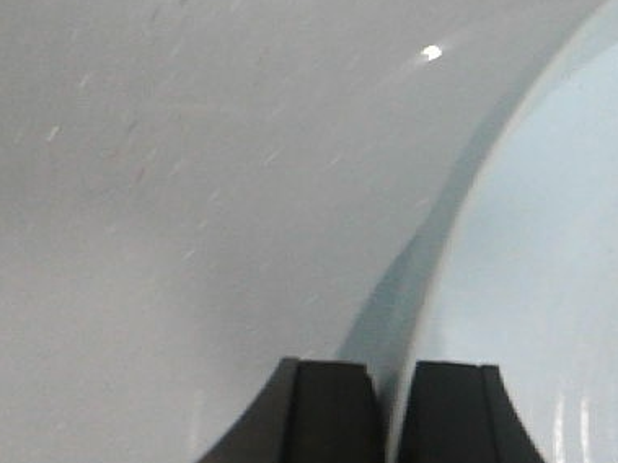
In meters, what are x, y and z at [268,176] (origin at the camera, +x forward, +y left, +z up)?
(0.178, 0.009, 0.012)

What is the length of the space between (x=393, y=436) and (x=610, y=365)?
0.227ft

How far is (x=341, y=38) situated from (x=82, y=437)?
10.3 cm

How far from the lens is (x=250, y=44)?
0.174 meters

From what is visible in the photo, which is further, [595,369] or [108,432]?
[108,432]

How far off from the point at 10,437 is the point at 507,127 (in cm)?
12.1

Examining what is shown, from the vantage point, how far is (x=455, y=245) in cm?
14.4

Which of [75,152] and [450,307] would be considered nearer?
[450,307]

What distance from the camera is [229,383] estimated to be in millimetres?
183

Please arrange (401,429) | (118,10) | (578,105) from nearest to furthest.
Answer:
1. (401,429)
2. (578,105)
3. (118,10)

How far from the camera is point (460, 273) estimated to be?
14.4 centimetres

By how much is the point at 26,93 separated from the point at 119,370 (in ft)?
0.199

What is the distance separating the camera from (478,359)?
14.7cm

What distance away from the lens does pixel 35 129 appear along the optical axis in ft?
0.559

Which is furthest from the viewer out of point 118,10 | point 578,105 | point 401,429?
point 118,10

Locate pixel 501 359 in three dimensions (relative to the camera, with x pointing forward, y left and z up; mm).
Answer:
(148, -36, -24)

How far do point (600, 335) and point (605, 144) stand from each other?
3.8cm

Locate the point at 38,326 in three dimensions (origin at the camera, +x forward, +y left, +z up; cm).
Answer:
(17.5, 5.6, -2.0)

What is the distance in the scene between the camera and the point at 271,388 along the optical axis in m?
0.107

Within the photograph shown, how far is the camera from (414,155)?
0.599 feet

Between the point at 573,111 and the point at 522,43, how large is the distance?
4.4 cm

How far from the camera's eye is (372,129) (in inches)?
7.11

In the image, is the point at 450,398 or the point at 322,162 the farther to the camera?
the point at 322,162
